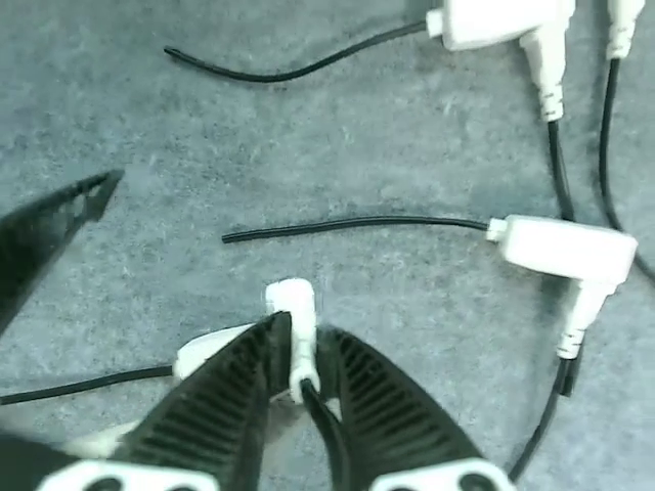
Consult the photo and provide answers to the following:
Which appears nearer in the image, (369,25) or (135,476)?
(135,476)

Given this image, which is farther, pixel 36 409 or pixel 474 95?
pixel 36 409

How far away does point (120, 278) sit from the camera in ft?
0.79

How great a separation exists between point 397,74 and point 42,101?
0.17 meters

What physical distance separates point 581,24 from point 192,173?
189 millimetres

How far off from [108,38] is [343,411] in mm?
213

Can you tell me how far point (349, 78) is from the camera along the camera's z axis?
0.21m

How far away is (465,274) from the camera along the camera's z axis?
22.4 cm

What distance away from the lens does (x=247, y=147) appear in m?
0.22

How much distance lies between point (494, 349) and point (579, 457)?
2.85 inches

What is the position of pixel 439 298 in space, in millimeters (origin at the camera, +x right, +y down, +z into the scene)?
(49, 26, 227)

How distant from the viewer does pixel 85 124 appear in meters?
0.23

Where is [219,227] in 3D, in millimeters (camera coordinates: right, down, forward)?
(-60, -9, 232)

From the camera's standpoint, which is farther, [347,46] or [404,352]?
[404,352]

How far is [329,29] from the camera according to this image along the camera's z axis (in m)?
0.21

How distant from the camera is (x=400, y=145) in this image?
21.7cm

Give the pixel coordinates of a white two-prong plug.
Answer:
(289, 299)

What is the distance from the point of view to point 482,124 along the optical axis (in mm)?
212
